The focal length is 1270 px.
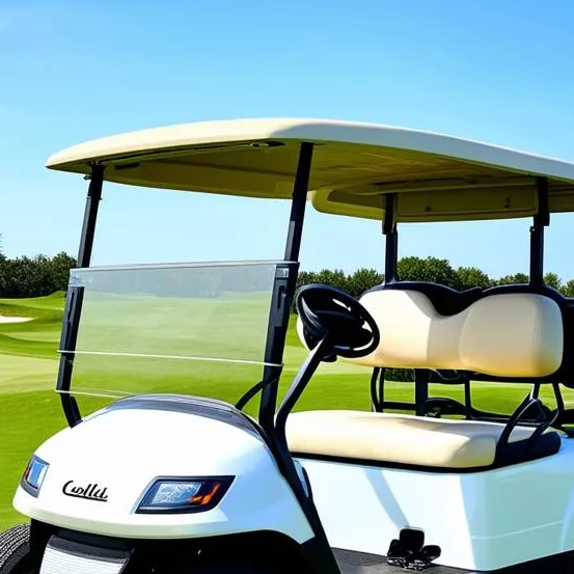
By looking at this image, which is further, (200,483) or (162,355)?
(162,355)

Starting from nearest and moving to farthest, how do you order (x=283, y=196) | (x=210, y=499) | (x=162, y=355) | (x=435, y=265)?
(x=210, y=499)
(x=162, y=355)
(x=283, y=196)
(x=435, y=265)

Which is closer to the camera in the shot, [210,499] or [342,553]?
[210,499]

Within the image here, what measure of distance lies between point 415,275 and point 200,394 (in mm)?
16361

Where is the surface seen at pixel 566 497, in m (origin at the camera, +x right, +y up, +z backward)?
(1.21, -0.91, -5.45)

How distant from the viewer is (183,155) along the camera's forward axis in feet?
16.2

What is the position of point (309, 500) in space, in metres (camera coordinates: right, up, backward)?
(0.08, -0.71, -4.22)

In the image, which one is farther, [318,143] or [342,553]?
[342,553]

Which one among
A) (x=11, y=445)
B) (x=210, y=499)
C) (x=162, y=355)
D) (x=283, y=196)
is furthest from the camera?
(x=11, y=445)

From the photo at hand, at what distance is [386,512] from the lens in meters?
5.21

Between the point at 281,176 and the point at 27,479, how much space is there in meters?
1.94

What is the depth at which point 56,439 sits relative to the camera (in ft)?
15.0

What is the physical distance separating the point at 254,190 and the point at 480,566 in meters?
2.06

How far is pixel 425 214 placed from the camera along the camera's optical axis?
6.83 metres

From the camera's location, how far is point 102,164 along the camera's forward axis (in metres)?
5.14

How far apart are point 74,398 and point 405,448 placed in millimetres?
1350

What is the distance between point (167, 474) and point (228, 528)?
0.87ft

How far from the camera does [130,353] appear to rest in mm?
4841

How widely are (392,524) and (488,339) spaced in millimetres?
1032

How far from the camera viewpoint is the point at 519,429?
5.78m

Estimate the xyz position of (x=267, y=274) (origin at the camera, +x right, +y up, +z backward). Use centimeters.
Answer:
(-7, 4, -433)

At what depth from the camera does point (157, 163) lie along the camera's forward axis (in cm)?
533

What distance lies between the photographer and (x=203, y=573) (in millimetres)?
3994
